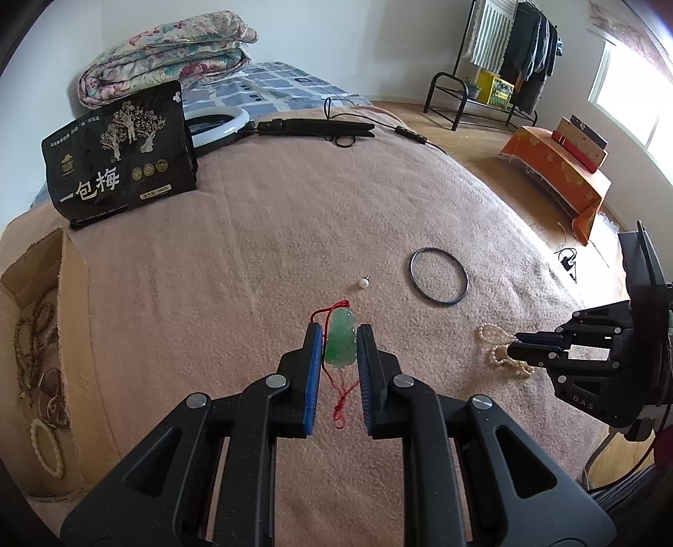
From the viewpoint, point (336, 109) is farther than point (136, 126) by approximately 30.6 centimetres.
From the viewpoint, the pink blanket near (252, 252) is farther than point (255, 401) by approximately 17.7 centimetres.
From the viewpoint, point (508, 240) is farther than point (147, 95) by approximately 12.0 centimetres.
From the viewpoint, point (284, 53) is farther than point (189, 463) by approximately 110.3 centimetres.
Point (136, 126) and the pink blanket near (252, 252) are 22.8 centimetres apart.
